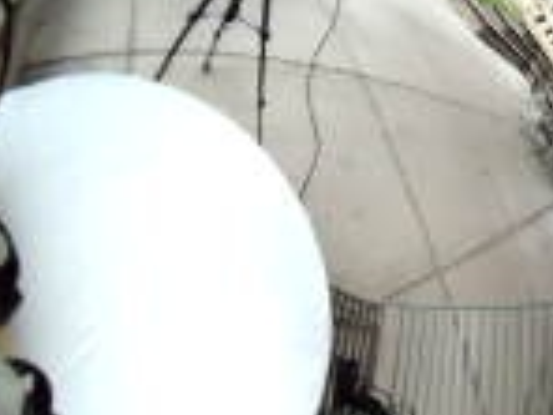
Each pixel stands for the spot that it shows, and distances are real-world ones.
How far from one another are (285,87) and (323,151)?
49.8cm

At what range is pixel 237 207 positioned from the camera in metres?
0.482

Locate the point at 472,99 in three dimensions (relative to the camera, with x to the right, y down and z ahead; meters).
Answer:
(2.198, -1.436, 2.811)

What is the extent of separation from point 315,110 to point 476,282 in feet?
5.530

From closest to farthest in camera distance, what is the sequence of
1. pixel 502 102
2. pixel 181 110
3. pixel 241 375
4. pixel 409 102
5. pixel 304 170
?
pixel 241 375 → pixel 181 110 → pixel 304 170 → pixel 409 102 → pixel 502 102

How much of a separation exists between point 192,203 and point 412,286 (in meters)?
1.478

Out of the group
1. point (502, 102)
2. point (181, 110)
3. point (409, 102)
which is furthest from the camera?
point (502, 102)

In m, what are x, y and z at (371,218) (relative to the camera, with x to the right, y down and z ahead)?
(0.555, 0.053, 1.611)

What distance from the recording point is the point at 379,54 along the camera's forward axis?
7.918ft

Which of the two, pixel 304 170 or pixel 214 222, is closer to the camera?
pixel 214 222

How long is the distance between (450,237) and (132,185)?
1981mm

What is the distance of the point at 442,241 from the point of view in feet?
5.674

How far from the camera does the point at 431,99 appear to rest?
94.98 inches

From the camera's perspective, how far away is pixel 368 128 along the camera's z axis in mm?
1916

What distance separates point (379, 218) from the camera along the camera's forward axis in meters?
1.627

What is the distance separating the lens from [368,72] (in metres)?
2.214

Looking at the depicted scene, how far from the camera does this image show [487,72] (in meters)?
3.452

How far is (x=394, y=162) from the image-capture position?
6.129ft

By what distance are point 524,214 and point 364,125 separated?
215.8 centimetres

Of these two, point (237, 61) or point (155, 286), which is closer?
point (155, 286)

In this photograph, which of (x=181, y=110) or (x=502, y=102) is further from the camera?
(x=502, y=102)

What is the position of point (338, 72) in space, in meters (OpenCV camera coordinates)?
(0.416, -1.041, 2.078)

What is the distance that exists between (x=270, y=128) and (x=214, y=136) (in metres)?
1.140
